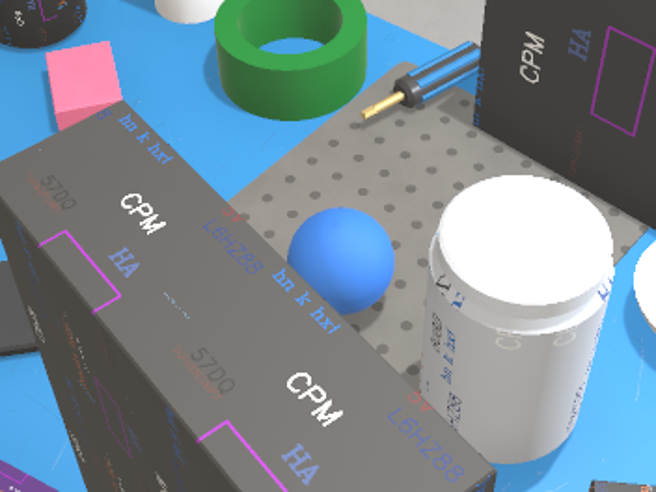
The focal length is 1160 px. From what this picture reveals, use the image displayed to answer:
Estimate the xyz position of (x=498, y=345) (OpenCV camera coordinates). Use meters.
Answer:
(0.081, 0.047, 0.560)

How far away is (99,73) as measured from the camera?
0.836m

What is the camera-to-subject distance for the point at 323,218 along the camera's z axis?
0.682 metres

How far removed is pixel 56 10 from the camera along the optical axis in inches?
34.09

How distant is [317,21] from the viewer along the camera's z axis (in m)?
0.872

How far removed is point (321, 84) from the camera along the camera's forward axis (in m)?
0.810

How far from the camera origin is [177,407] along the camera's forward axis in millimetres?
321

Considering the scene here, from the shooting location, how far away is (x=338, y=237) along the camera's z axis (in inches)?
26.41

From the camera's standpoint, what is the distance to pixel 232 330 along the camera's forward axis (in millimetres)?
338

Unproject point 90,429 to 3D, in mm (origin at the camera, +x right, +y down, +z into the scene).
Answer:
(-93, 72, 451)

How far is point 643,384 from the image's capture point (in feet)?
2.238
